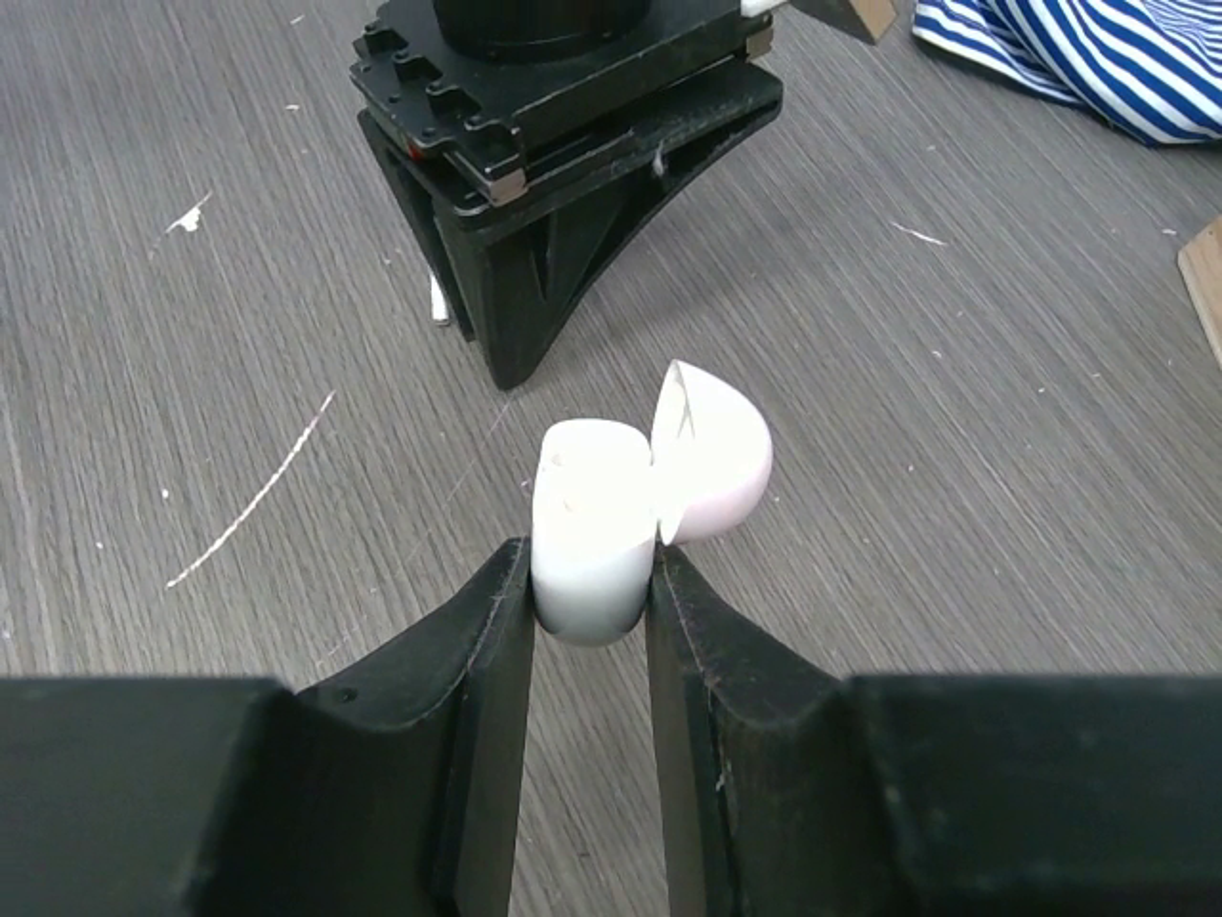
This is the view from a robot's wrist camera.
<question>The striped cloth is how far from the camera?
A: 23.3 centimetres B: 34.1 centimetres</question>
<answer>B: 34.1 centimetres</answer>
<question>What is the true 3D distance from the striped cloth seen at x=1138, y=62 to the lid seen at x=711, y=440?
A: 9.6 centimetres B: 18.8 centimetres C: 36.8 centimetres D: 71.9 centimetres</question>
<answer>C: 36.8 centimetres</answer>
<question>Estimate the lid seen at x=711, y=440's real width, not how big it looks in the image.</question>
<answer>1.9 centimetres</answer>
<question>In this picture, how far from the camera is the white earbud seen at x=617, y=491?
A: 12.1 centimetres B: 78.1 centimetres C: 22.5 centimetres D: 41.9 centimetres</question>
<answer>A: 12.1 centimetres</answer>
